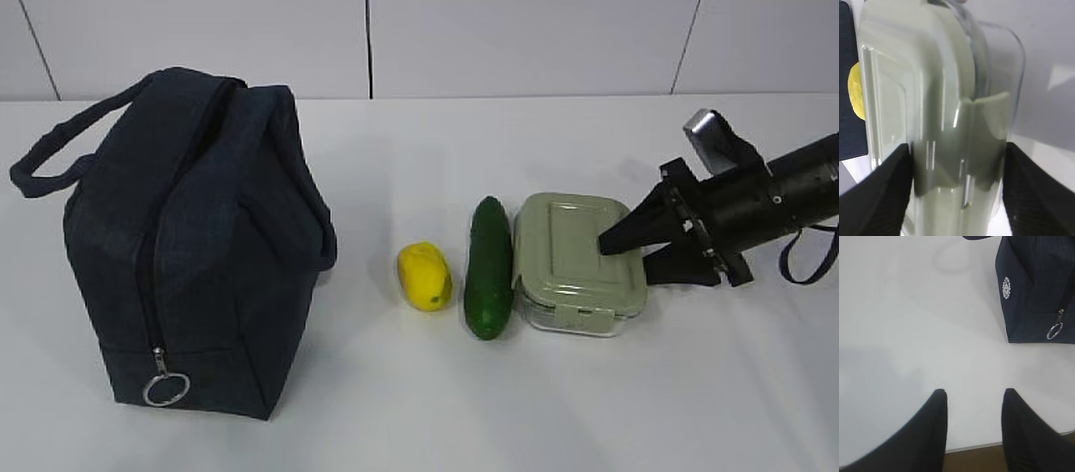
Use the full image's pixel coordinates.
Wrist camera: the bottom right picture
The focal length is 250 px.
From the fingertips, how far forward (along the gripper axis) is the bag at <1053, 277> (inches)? Approximately 10.2 inches.
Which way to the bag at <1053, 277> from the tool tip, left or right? Right, that's it.
